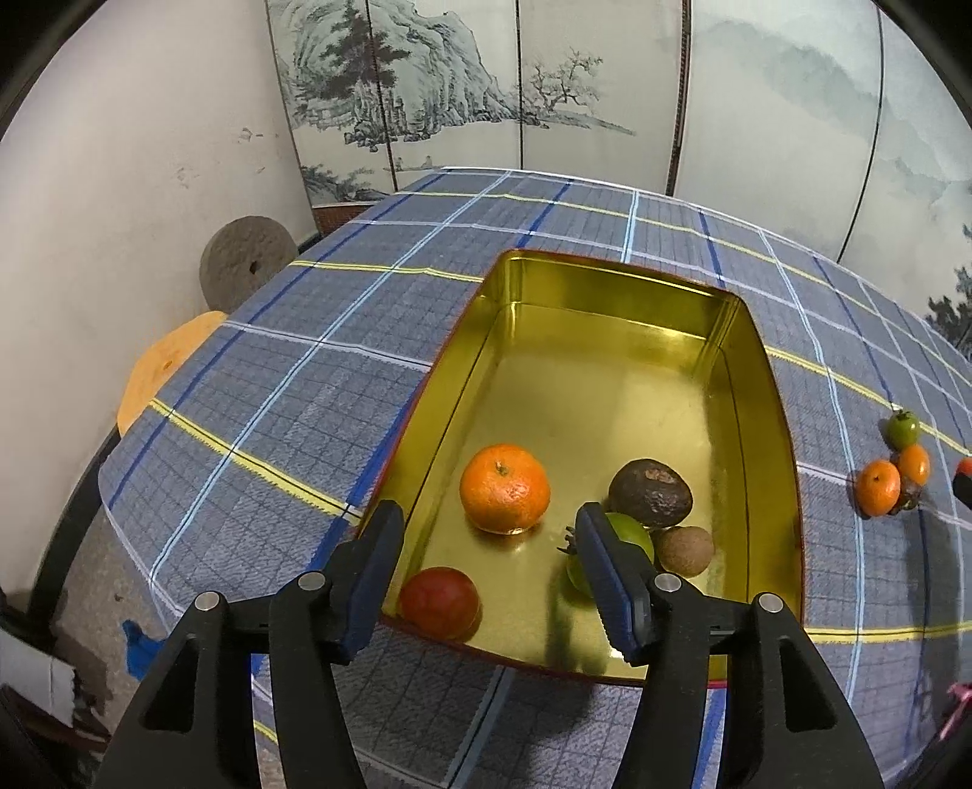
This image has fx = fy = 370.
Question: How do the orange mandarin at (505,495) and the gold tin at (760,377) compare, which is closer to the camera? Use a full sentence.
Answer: Of the two, the orange mandarin at (505,495) and the gold tin at (760,377), the one nearest the camera is the orange mandarin.

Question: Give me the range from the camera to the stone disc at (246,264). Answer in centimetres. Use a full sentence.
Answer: Measured from the camera, the stone disc at (246,264) is 117.2 centimetres away.

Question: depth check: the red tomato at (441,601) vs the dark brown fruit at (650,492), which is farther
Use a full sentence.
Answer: Of the red tomato at (441,601) and the dark brown fruit at (650,492), the more remote from the camera is the dark brown fruit.

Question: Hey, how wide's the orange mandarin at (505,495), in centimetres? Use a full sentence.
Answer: In reality, the orange mandarin at (505,495) is 3.8 centimetres wide.

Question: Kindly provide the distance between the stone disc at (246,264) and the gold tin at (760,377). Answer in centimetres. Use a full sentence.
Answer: The real-world distance between the stone disc at (246,264) and the gold tin at (760,377) is approximately 159.1 centimetres.

